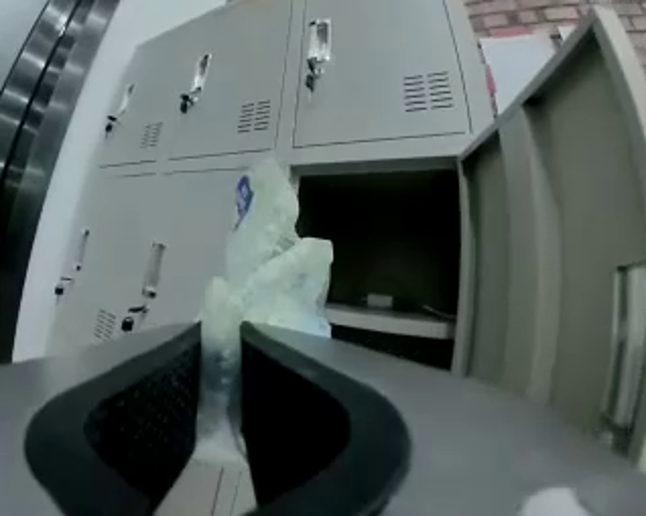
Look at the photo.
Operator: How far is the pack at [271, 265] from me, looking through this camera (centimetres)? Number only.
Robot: 12.4
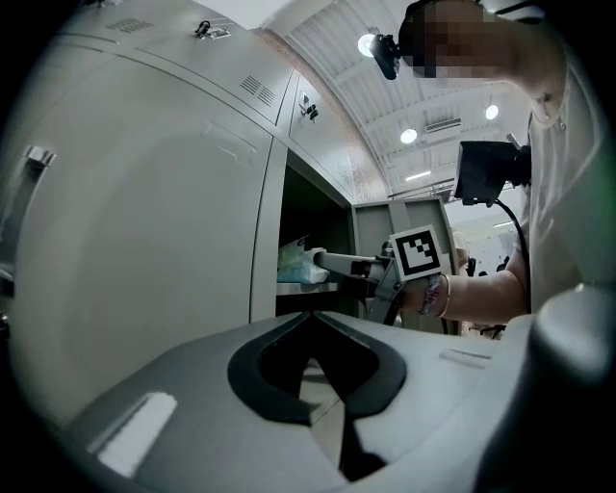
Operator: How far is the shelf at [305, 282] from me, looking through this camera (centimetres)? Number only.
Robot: 25.5
